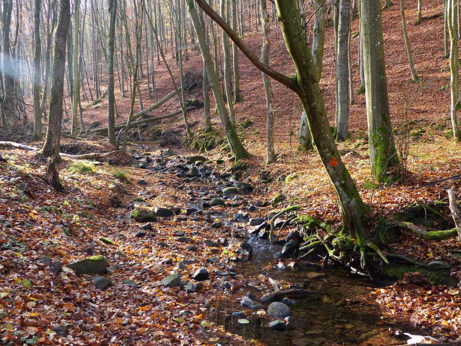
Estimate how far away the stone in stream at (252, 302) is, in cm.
507.4
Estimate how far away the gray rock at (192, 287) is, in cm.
532.4
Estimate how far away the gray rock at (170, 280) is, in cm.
533.2
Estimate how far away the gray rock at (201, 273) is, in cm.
574.2
